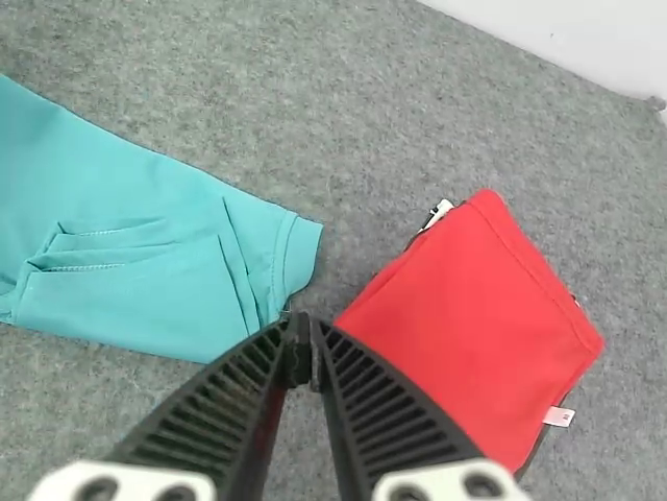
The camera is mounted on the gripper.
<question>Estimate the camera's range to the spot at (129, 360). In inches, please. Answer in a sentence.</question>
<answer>In camera coordinates, the spot at (129, 360) has a depth of 11 inches.</answer>
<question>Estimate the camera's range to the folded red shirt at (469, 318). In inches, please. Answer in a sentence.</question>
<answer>In camera coordinates, the folded red shirt at (469, 318) has a depth of 13 inches.</answer>
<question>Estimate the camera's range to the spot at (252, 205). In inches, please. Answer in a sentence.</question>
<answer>In camera coordinates, the spot at (252, 205) has a depth of 13 inches.</answer>
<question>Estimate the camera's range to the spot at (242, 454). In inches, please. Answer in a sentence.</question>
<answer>In camera coordinates, the spot at (242, 454) has a depth of 3 inches.</answer>
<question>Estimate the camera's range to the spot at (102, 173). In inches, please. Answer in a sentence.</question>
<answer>In camera coordinates, the spot at (102, 173) has a depth of 13 inches.</answer>
